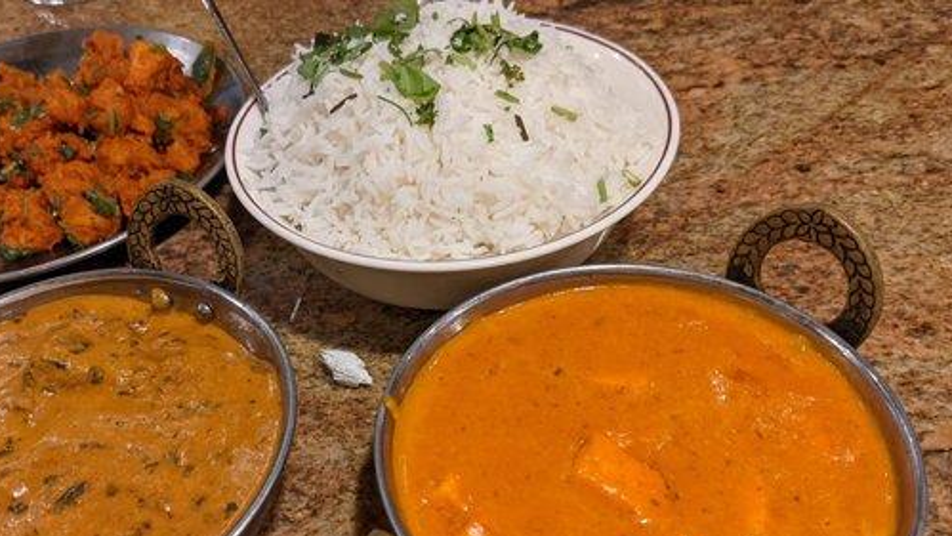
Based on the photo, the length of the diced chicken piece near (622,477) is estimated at 2.7 centimeters.
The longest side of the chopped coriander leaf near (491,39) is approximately 3.3 centimeters.
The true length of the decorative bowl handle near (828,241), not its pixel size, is 4.3 centimeters.
